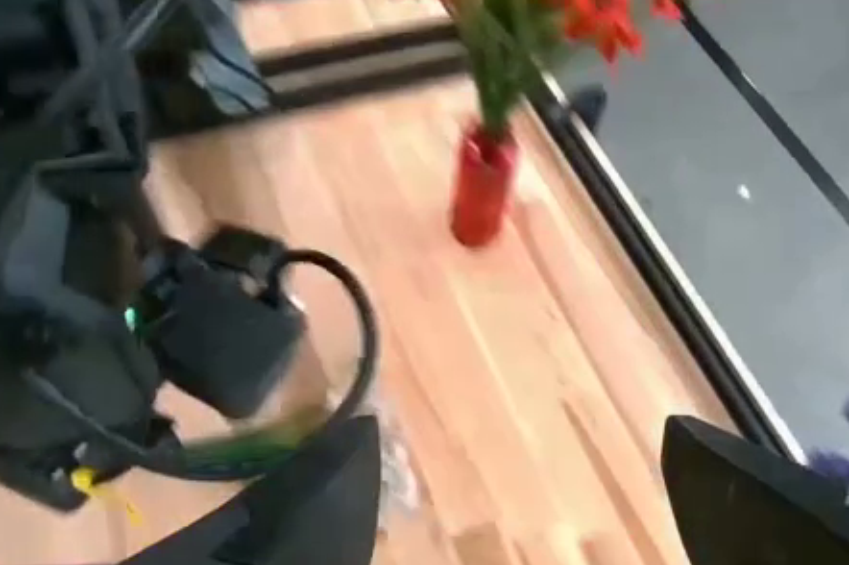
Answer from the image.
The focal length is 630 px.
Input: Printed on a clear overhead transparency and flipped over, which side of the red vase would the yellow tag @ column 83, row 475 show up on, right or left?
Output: Right
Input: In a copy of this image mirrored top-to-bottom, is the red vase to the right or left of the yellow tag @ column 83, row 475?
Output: Right
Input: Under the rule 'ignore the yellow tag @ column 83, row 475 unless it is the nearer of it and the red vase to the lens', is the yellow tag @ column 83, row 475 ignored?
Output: No
